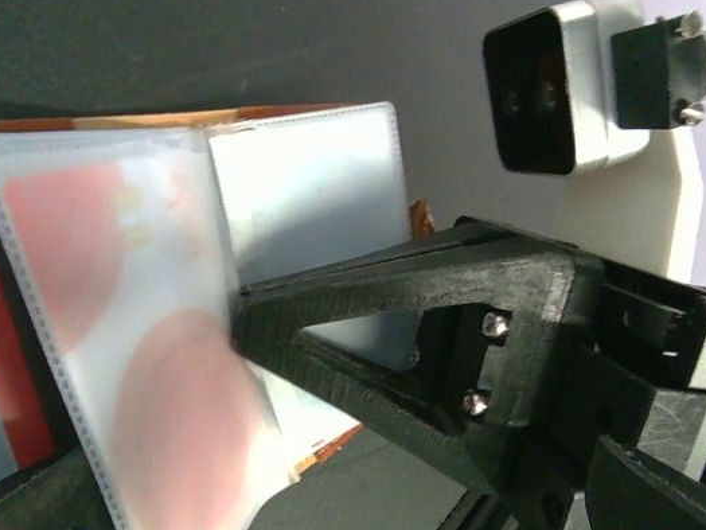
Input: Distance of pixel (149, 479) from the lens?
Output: 99 millimeters
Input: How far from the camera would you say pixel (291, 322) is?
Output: 126 millimeters
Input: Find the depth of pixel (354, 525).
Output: 179 millimeters
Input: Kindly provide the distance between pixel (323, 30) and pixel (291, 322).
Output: 114 millimeters
